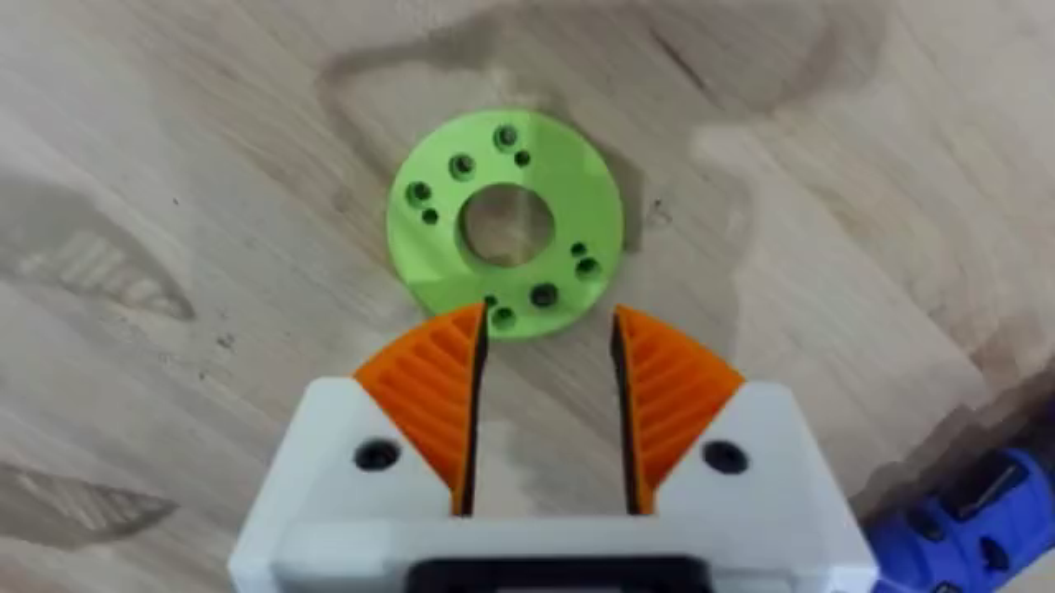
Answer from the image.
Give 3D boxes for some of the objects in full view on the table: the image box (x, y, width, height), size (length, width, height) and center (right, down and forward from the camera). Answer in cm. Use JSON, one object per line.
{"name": "green round disc", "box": [387, 110, 236, 229], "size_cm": [8.6, 8.2, 2.0], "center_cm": [-0.8, -2.9, 23.1]}

